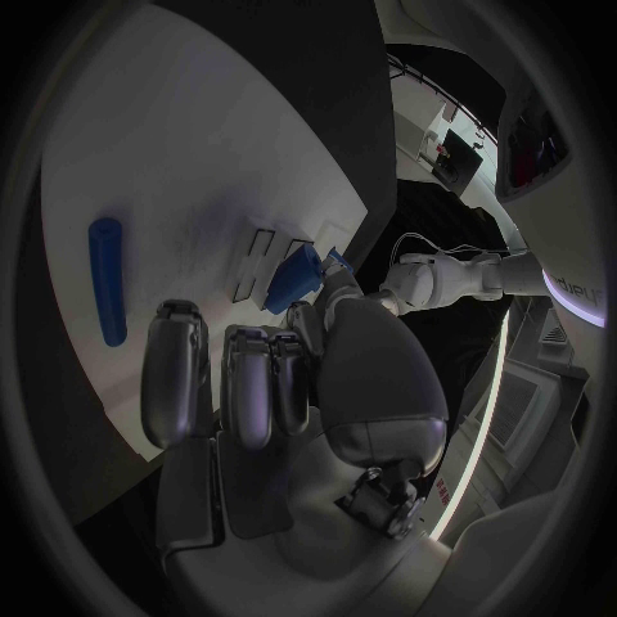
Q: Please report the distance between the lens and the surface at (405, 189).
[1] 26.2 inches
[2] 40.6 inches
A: 2
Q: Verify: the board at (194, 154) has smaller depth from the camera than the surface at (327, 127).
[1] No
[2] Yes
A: 2
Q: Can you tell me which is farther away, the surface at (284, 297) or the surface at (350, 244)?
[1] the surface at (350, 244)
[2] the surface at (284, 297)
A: 1
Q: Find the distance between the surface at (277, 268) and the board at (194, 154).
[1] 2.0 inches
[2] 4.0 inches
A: 2
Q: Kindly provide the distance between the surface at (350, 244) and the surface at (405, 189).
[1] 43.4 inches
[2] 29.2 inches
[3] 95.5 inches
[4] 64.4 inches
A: 1
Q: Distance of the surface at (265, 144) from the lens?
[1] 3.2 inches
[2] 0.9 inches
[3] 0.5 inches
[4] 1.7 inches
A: 1
